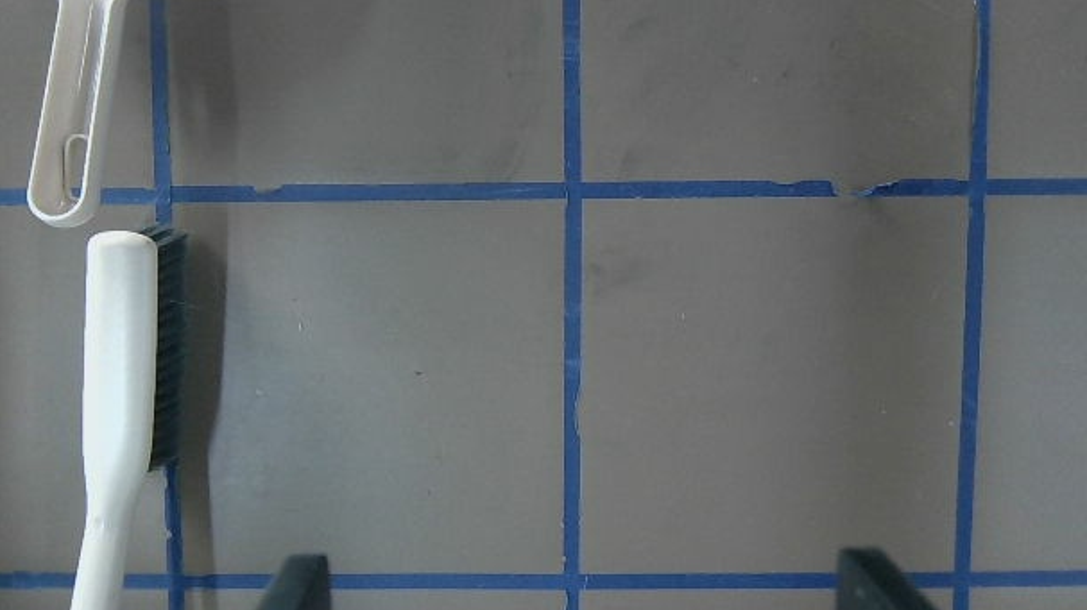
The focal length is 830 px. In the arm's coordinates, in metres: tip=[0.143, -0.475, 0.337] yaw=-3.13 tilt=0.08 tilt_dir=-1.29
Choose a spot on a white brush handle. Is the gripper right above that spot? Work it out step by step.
White brush handle: pixel (122, 256)
Where the gripper would land: (553, 359)
Gap right in the image ≈ -0.229 m
Gap up in the image ≈ 0.067 m
Image right, in the arm's axes = (cos(yaw), sin(yaw)) = (cos(-3.13), sin(-3.13)) = (-1.000, -0.012)
Image up, in the arm's axes = (-sin(yaw), cos(yaw)) = (0.012, -1.000)
Move = gap right × image right + gap up × image up = -0.229 × (-1.000, -0.012) + 0.067 × (0.012, -1.000) = (0.230, -0.064) m
Target = tip + move = (0.143, -0.475) + (0.230, -0.064) = (0.373, -0.539) m
Length of the move = √(0.230² + (-0.064)²) = 0.239 m
Lined up (within 0.02 m)? 0.239 ≥ 0.02, so no
